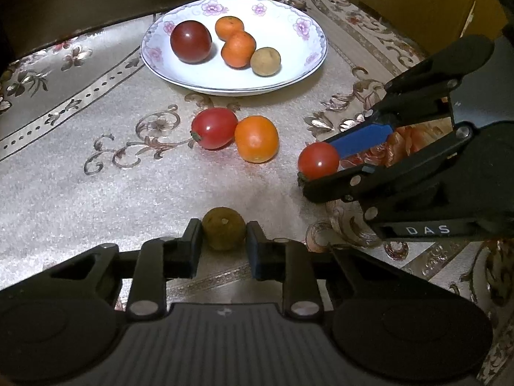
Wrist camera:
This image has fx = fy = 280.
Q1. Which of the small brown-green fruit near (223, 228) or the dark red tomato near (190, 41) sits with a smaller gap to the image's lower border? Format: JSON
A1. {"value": "the small brown-green fruit"}

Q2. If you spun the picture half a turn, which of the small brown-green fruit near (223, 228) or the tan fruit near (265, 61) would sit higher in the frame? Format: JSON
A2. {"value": "the small brown-green fruit"}

